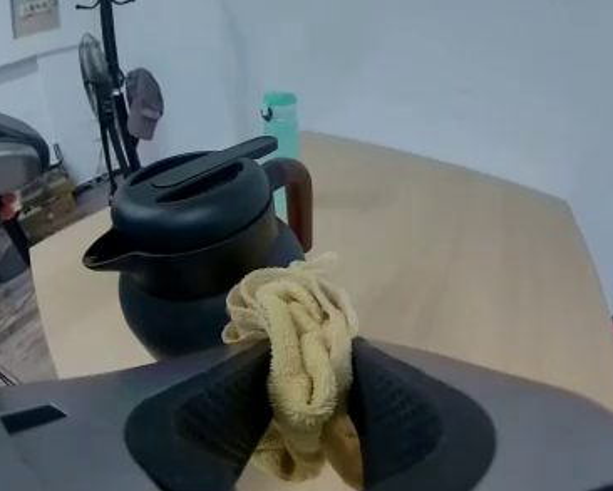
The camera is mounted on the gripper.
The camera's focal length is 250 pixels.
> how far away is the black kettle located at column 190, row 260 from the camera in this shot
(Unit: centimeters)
~11.5 cm.
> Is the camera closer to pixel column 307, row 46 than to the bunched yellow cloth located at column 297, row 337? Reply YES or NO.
NO.
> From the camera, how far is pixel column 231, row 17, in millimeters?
~927 mm.
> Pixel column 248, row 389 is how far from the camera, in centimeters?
~9.1 cm.
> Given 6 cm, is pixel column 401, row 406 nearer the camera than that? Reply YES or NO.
NO.
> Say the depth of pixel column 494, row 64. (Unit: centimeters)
~53.1 cm.
